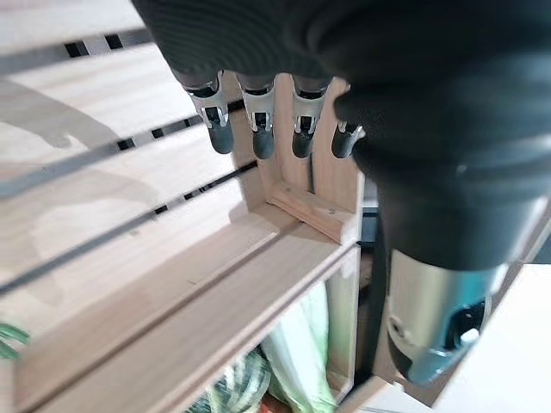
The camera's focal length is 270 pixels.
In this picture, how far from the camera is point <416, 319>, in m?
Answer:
0.067 m
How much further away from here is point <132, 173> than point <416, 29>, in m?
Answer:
0.204 m
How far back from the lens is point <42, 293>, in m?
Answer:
0.238 m
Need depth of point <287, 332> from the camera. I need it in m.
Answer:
0.321 m
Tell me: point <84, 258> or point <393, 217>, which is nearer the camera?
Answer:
Point <393, 217>
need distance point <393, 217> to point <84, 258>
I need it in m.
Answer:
0.281 m
